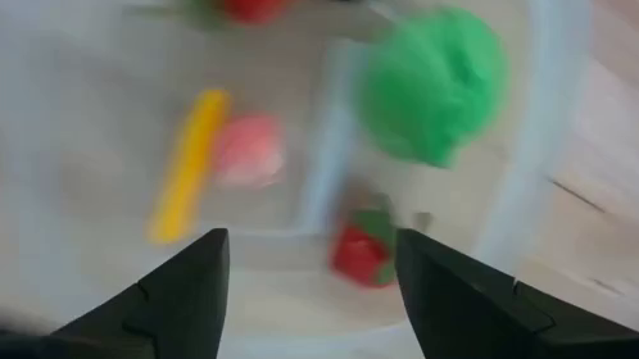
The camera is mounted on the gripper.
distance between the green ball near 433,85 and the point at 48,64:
5.7 inches
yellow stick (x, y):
187,166
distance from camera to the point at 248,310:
8.5 inches
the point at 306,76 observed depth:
6.6 inches
